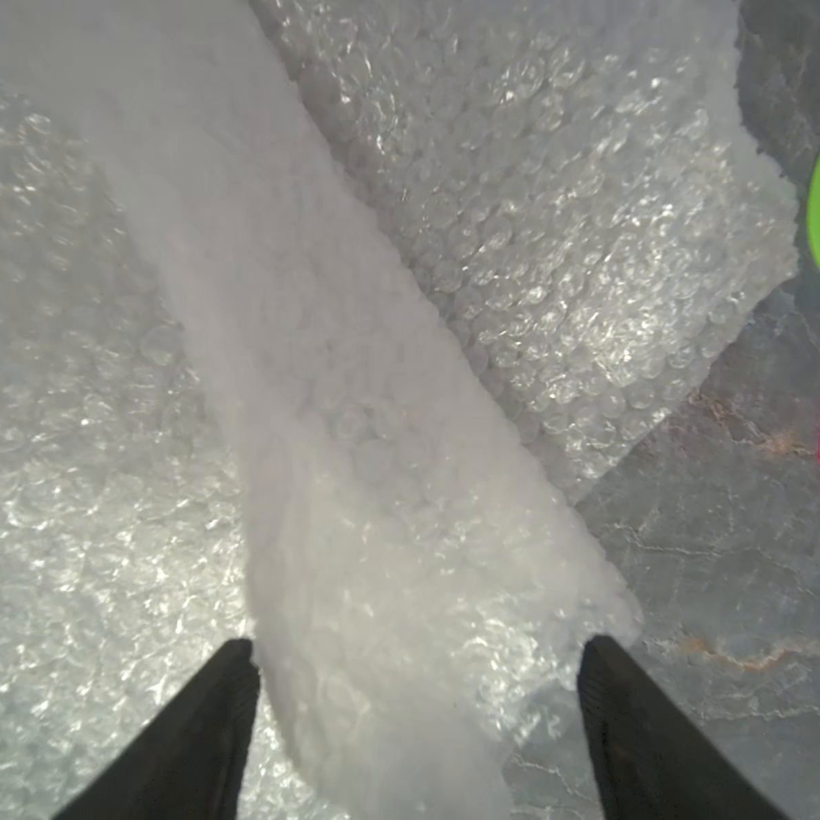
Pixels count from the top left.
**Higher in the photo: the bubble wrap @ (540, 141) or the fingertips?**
the bubble wrap @ (540, 141)

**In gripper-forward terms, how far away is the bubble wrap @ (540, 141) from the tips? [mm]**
99

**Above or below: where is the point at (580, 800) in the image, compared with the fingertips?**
below

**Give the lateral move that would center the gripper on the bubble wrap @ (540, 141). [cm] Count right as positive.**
4.2

